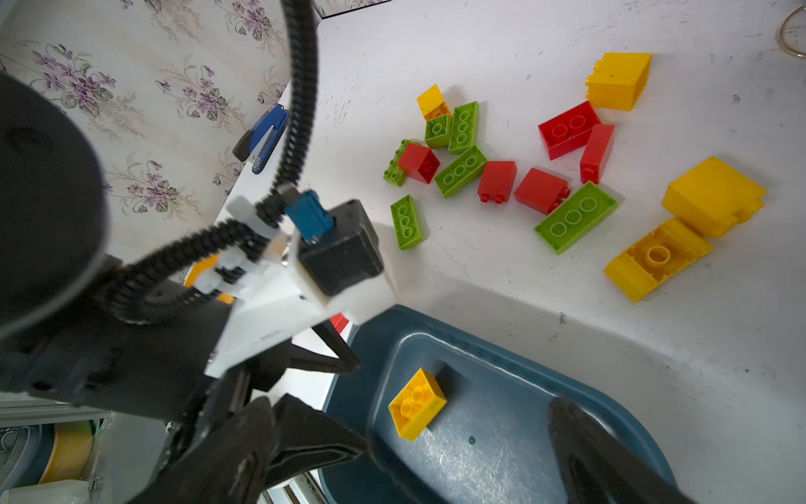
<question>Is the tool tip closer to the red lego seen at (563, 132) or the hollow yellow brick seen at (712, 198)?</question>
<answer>The hollow yellow brick.</answer>
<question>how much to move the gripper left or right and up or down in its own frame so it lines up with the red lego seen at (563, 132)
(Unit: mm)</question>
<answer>Right by 162 millimeters and up by 58 millimeters.</answer>
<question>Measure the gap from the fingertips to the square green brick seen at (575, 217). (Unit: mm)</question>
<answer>239 millimeters.</answer>
